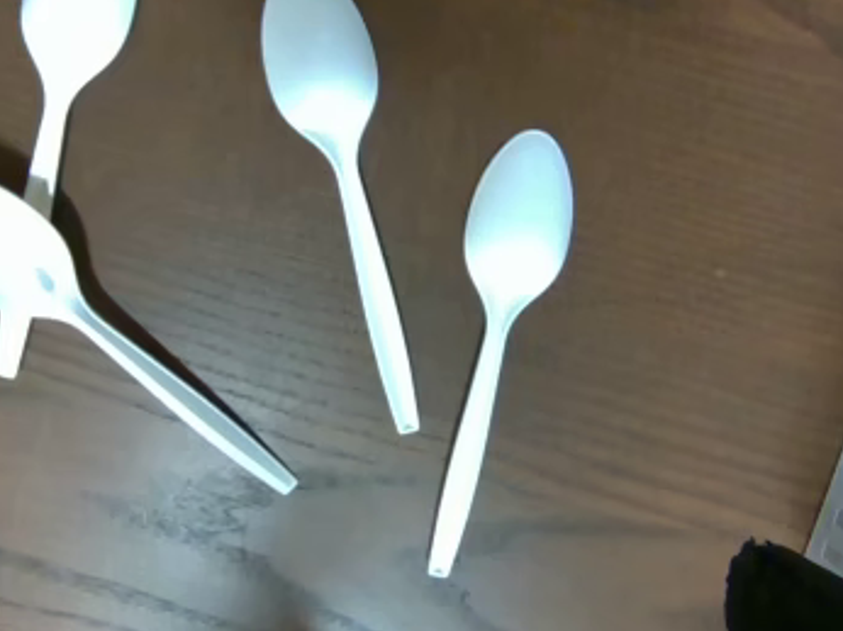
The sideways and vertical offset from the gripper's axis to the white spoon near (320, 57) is 1 centimeter to the left and 3 centimeters up.
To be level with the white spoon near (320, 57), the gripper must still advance 20 centimeters.
